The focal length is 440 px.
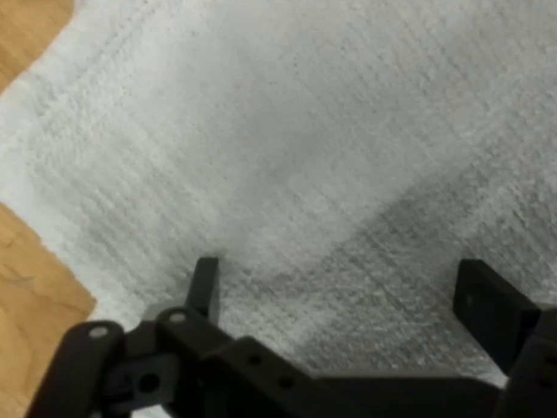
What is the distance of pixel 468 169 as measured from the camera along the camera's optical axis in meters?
0.166

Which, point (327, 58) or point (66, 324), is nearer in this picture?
point (327, 58)

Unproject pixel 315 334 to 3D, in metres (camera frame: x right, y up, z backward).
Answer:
(0.015, -0.050, -0.177)

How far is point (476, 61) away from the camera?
160 millimetres

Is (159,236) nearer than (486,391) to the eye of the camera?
No

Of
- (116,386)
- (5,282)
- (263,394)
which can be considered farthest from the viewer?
(5,282)

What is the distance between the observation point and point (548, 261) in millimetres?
171

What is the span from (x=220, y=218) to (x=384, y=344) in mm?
82

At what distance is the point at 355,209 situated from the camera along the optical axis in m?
0.168

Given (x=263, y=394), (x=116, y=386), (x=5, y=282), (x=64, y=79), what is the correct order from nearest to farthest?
(x=263, y=394)
(x=116, y=386)
(x=64, y=79)
(x=5, y=282)

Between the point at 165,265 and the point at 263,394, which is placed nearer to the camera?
the point at 263,394

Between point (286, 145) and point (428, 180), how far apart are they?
5.4 centimetres

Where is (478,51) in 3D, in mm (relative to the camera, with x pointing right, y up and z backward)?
(70, 55, -159)

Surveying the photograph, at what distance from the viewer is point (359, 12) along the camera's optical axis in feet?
0.511

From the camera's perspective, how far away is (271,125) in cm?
16.2

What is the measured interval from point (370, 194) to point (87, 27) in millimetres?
118

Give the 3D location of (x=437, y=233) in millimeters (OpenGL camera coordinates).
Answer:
(60, -9, -171)

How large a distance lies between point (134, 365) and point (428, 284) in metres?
0.116

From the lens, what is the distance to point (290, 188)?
167 mm

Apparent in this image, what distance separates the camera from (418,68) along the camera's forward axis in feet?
0.525

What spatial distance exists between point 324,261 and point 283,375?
8.8cm

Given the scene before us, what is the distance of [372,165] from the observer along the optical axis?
16.5 cm

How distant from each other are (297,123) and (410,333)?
9.4 centimetres
